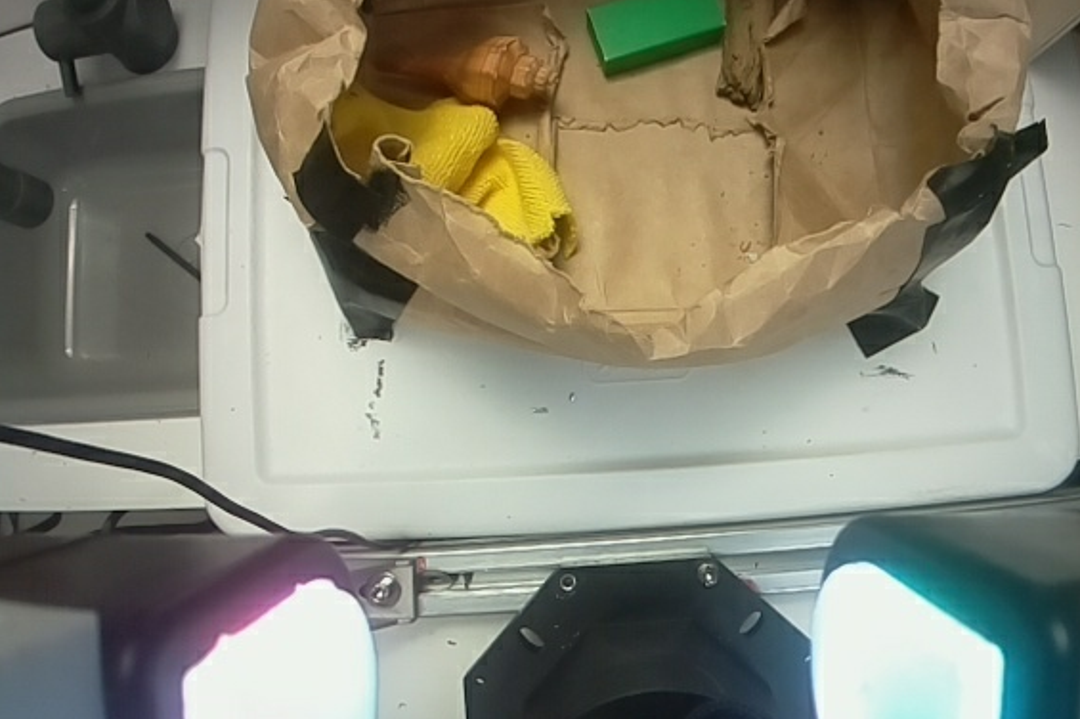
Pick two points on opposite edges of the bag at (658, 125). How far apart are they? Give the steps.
Actual size ≈ 23.5 cm
Opposite edges: (257, 125), (1014, 125)
Size in the image = 1014 - 257 = 757 px
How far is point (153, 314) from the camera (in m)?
0.35
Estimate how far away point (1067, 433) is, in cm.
28.1
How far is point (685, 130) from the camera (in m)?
0.30
